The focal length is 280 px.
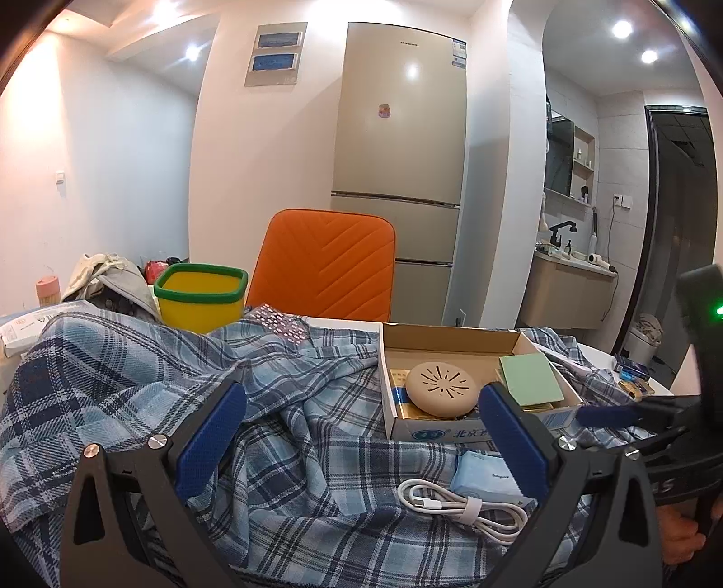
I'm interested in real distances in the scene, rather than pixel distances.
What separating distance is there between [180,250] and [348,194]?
283.8 centimetres

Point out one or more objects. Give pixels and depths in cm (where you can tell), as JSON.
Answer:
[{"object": "orange chair", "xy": [323, 267], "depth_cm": 67.0}, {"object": "crumpled blue plaid shirt", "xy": [136, 385]}]

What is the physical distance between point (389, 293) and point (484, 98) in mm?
1383

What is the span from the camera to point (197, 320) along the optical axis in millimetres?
322

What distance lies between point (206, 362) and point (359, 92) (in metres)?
1.07

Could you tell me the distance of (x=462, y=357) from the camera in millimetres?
393

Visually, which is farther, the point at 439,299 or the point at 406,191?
the point at 439,299

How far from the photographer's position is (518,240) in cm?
116.4

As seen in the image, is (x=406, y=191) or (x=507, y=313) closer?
(x=406, y=191)

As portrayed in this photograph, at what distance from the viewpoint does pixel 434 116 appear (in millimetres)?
891

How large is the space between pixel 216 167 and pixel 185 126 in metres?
2.05

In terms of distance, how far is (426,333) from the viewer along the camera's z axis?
397mm

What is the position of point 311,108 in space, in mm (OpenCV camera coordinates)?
(-271, -1081, 1263)

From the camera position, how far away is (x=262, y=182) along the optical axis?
140.3 centimetres

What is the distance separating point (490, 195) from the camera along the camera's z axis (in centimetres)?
121.7

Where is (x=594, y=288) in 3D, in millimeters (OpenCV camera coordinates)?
(1457, -84, 1269)

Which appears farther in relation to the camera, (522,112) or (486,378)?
(522,112)

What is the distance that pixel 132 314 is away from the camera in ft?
0.96
